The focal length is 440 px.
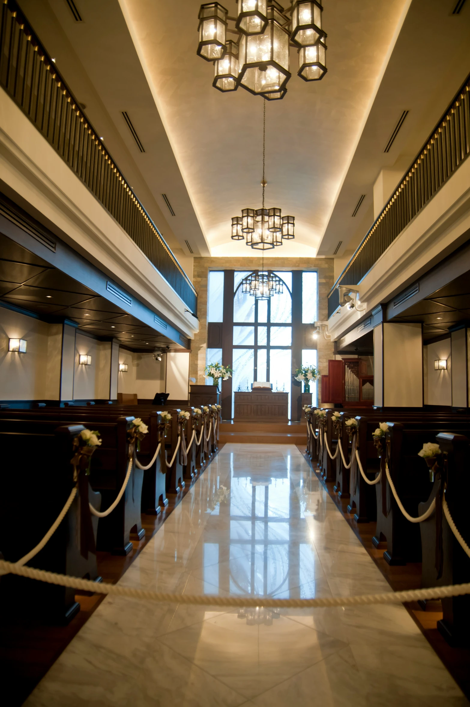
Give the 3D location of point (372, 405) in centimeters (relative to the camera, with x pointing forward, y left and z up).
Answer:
(1237, -384, -146)

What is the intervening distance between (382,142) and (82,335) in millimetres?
7806

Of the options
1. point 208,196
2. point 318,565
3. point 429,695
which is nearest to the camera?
point 429,695

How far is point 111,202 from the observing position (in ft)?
23.0

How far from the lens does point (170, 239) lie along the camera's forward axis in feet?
49.9

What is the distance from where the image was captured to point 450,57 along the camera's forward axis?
611cm

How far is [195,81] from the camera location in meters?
7.84

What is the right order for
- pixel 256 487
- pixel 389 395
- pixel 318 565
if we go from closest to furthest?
pixel 318 565 → pixel 256 487 → pixel 389 395

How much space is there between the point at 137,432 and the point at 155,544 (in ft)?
3.07

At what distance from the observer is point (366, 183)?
9.98 metres

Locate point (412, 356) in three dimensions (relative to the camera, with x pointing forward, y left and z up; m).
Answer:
(8.52, -3.41, -0.06)

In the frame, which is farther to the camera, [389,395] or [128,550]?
[389,395]

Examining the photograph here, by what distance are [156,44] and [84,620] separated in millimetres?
7831

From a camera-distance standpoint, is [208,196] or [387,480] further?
[208,196]

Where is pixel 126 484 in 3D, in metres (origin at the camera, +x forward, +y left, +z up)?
(3.25, 0.80, -0.96)

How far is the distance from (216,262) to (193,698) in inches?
598

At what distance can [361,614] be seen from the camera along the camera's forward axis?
2502 millimetres

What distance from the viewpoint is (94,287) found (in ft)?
21.2

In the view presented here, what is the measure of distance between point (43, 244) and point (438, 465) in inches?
178

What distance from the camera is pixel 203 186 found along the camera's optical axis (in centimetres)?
1187

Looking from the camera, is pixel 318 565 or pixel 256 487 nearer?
pixel 318 565

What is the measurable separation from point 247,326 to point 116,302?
915cm

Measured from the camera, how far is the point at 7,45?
5742 millimetres
